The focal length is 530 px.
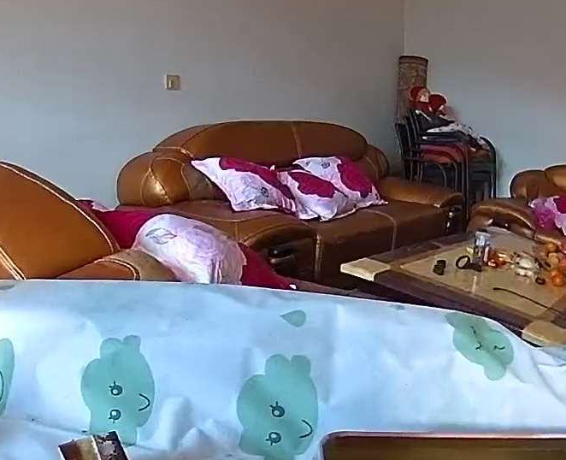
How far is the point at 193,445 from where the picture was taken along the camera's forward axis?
257 millimetres

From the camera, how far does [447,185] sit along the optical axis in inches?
154.70

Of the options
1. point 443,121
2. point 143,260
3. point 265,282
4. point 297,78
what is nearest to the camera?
point 143,260

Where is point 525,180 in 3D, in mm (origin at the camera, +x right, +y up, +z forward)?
(1841, 486, 3735)

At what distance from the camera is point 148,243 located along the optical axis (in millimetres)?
1351

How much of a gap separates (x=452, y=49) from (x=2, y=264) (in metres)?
4.272

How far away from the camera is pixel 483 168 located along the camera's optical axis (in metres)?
4.025

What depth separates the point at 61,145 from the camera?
2.391 metres

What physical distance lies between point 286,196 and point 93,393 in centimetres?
229.0

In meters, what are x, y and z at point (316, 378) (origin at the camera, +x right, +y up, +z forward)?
(0.019, -0.077, 0.270)

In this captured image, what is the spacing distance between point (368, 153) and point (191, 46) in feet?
4.992

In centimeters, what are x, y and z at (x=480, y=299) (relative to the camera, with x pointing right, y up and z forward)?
(60.0, -17.6, 151.4)

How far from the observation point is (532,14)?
381.2 centimetres

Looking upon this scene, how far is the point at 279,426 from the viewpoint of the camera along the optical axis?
10.43 inches

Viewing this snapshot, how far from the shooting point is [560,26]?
12.078ft

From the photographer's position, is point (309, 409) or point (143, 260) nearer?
point (309, 409)

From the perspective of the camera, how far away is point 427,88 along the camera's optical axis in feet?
14.830

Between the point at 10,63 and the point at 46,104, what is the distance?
0.914 ft

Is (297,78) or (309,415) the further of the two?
(297,78)

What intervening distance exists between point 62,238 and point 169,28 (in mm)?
2034

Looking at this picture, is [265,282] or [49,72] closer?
[265,282]

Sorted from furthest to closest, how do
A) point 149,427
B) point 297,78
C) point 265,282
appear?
point 297,78, point 265,282, point 149,427

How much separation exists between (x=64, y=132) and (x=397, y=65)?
3.139 m
